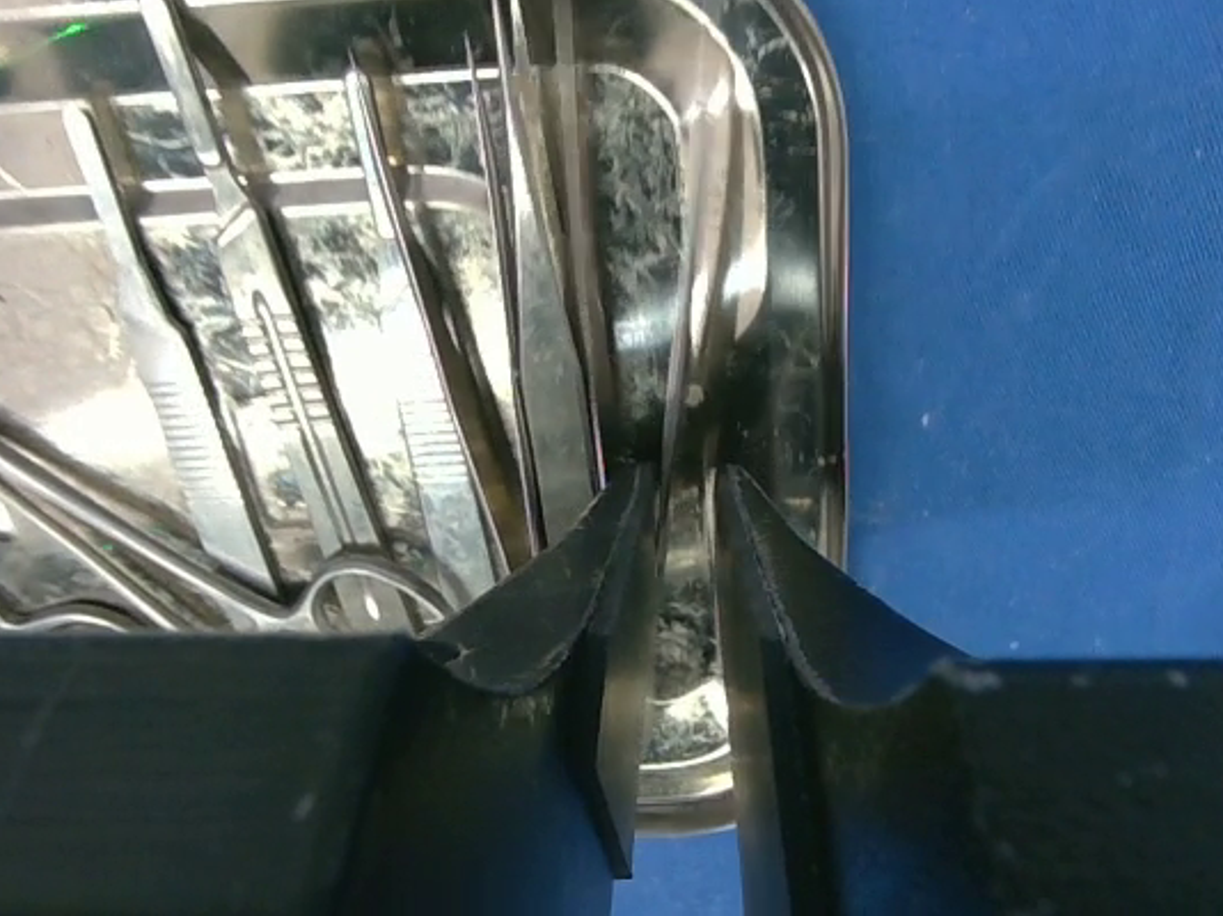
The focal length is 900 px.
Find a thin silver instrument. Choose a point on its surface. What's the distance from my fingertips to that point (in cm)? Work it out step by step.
Where the fingertips would meet: pixel (681, 489), depth ~ 14.9 cm
Thin silver instrument: pixel (204, 456), depth ~ 15.1 cm
Forward = object depth - fingertip depth = 15.1 - 14.9 = 0.2 cm
Right of the fingertips ~ -8.0 cm
Down from the fingertips ~ -0.5 cm
Total distance = sqrt(forward**2 + right**2 + down**2) = sqrt(0.2**2 + (-8.0)**2 + (-0.5)**2) = 8.0 cm
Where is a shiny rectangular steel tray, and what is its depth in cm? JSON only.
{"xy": [663, 97], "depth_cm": 12.4}
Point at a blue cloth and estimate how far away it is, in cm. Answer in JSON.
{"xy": [1116, 35], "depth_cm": 11.9}
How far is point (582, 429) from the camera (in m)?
0.146
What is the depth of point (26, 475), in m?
0.150
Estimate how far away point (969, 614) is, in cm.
16.3
